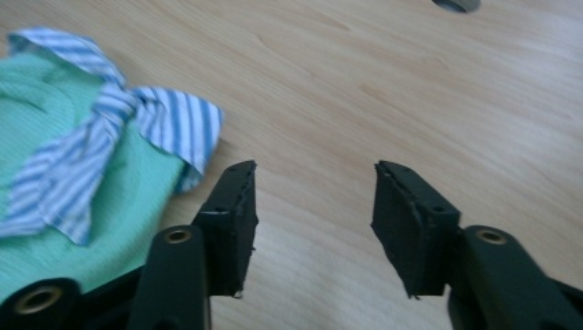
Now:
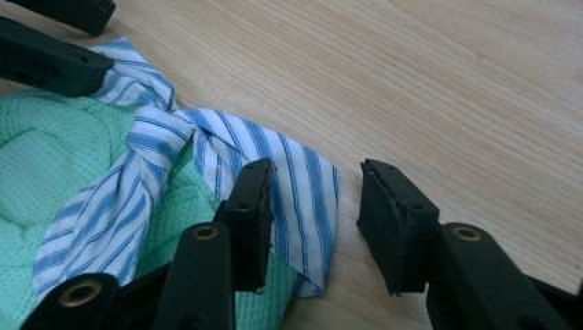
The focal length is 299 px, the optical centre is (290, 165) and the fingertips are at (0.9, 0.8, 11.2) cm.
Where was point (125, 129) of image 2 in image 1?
[88, 100]
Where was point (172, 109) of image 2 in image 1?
[126, 89]
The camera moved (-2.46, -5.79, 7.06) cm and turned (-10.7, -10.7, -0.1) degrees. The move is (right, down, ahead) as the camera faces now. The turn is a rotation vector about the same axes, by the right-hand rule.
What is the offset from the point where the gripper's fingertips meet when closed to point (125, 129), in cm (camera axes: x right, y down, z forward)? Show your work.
Same point in image 1: (88, 100)
Lens distortion: small
Without the rotation = (88, 100) rotated by (10.7, 10.7, 0.1) degrees = (153, 48)
Parallax in y = 48 - 129 = -81 px
Pixels from centre = 48 - 165 = -117 px
Depth = (focal length × move down - pixels from centre × move ahead) / parallax = (299 × (-5.79) - (-117) × 7.06) / (-81) = (-1731.21 - (-826.02)) / (-81) = -905.19 / (-81) = 11.2 cm
Right of the camera = (x - centre x) × depth / focal length = (125 - 290) × 11.2 / 299 = -6.2 cm
Down from the camera = (y - centre y) × depth / focal length = (129 - 165) × 11.2 / 299 = -1.3 cm
Offset = (right, down, depth) - fingertips = (-6.2, -1.3, 11.2) - (0.9, 0.8, 11.2) = (-7.1, -2.1, 0.0) cm
Between the fingers? no
